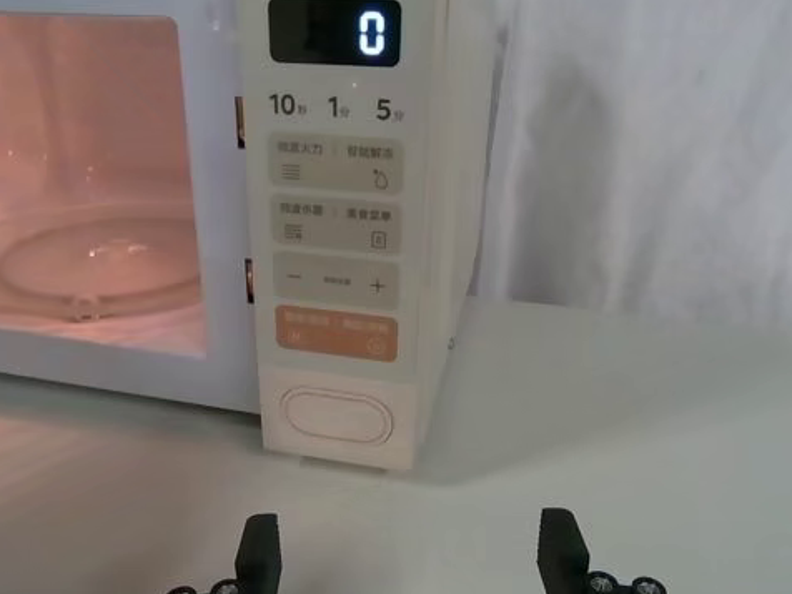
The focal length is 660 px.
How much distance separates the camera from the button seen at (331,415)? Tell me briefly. The distance from the camera to the button seen at (331,415) is 12.8 in.
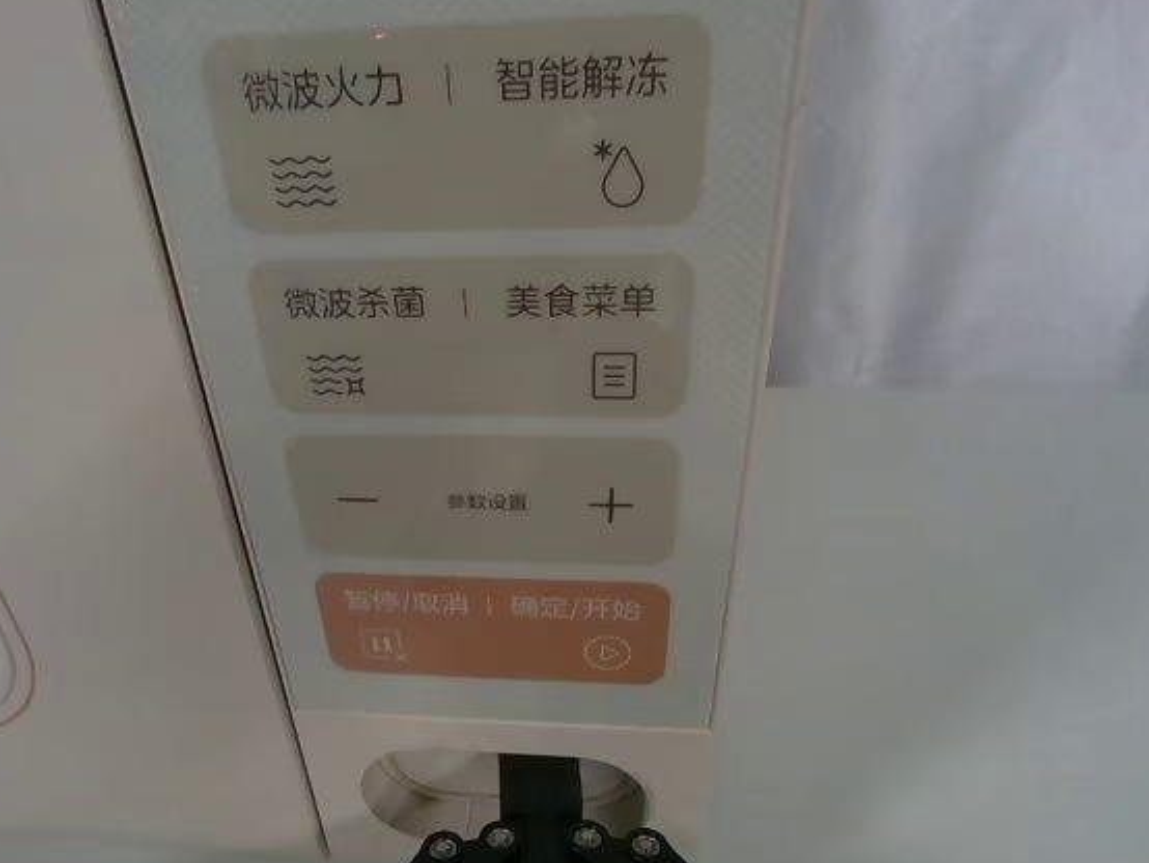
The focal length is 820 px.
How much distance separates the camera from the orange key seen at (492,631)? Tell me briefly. The distance from the camera to the orange key seen at (492,631) is 5.4 in.
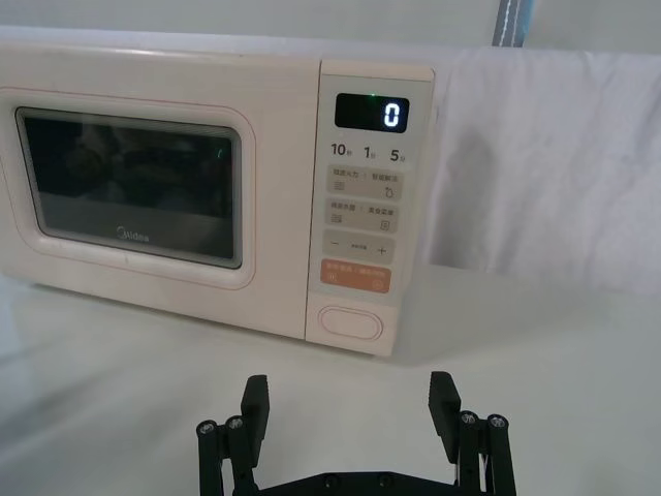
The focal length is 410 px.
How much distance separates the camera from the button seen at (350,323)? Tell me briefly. The distance from the camera to the button seen at (350,323) is 14.1 in.
